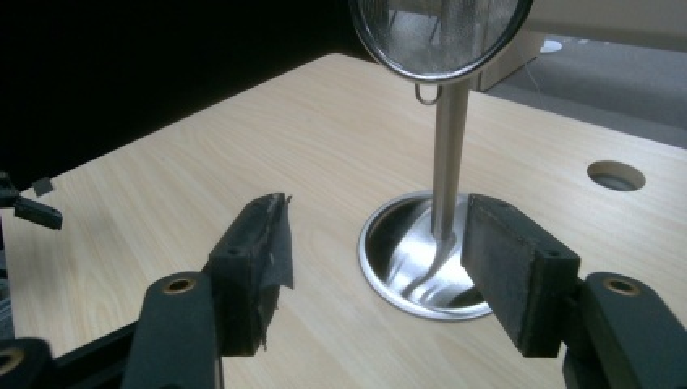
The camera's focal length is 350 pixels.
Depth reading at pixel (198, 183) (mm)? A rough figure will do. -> about 428mm
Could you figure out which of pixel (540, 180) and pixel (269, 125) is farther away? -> pixel (269, 125)
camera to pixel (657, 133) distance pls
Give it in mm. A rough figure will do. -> about 1479mm
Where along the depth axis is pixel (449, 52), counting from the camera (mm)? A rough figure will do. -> about 177mm
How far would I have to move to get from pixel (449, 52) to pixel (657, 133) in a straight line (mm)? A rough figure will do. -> about 1831mm
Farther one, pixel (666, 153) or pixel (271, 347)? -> pixel (666, 153)
